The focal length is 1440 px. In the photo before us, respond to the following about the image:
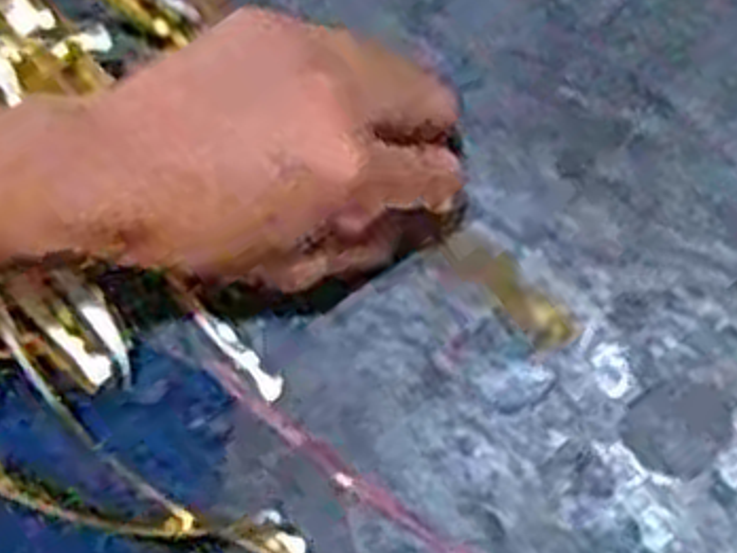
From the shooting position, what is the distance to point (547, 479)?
53.2 cm

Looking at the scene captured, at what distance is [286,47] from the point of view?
1.547 feet

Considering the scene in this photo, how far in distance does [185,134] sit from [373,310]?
119mm

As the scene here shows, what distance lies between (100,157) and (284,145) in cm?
5.6

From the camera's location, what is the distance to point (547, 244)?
54.2 cm

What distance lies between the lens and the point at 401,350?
547 mm

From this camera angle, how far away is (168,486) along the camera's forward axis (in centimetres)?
54.1

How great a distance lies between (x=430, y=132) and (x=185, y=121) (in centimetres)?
8.1

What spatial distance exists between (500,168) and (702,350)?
0.103m

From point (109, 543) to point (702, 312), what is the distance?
229 mm

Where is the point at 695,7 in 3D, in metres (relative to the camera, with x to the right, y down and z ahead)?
(0.131, -0.108, 0.563)

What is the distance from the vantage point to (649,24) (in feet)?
1.853

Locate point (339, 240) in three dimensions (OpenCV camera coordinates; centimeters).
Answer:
(-0.9, -1.2, 49.8)

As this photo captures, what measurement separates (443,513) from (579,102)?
16.6cm

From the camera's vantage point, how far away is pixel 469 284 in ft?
1.786

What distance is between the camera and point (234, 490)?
0.544 m

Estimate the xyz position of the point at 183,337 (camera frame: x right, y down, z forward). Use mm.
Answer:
(-66, 22, 547)

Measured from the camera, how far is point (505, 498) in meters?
0.536
